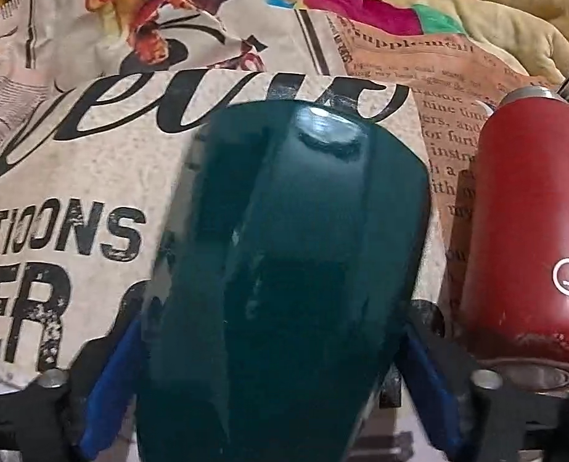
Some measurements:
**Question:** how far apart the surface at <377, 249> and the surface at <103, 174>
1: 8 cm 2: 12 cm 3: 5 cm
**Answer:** 2

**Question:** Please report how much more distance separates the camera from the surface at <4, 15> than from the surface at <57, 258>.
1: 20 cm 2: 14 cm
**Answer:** 1

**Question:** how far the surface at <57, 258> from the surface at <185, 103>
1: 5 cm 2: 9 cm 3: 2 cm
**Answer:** 2

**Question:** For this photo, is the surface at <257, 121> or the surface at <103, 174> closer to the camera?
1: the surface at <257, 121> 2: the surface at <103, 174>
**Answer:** 1

